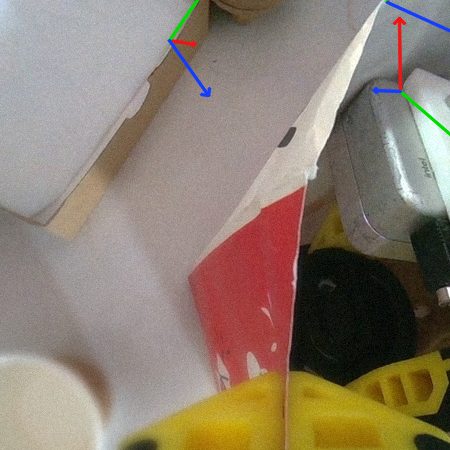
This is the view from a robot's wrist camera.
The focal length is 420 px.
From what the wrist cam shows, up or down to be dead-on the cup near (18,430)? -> That's a move down.
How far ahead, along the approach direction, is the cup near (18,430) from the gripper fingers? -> 12.3 cm along the approach axis.
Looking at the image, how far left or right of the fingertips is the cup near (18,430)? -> 17.9 cm left, more or less.
